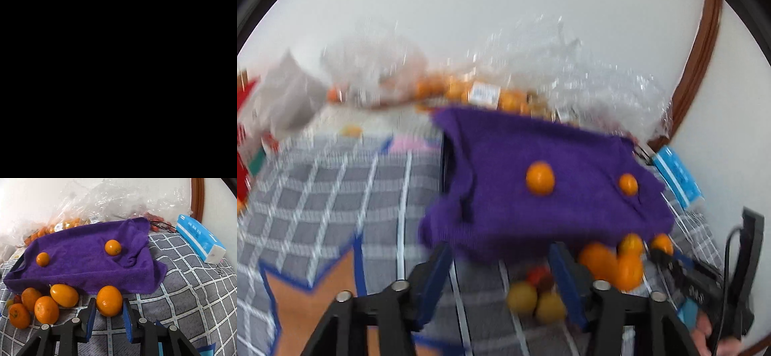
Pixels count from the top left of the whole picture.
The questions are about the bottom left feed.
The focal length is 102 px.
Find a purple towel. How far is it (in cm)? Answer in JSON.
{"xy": [81, 265], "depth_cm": 19.3}
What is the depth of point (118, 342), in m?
0.098
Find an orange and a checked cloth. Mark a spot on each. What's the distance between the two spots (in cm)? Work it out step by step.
Orange: pixel (109, 302), depth ≈ 10.2 cm
Checked cloth: pixel (190, 294), depth ≈ 11.0 cm
Gap in the image plane ≈ 11.6 cm
Depth gap = 11.0 - 10.2 = 0.8 cm
Distance = √(gap in the image plane² + depth gap²) = √(11.6² + 0.8²) = 11.6 cm
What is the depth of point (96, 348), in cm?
9.4
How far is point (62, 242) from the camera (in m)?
0.283
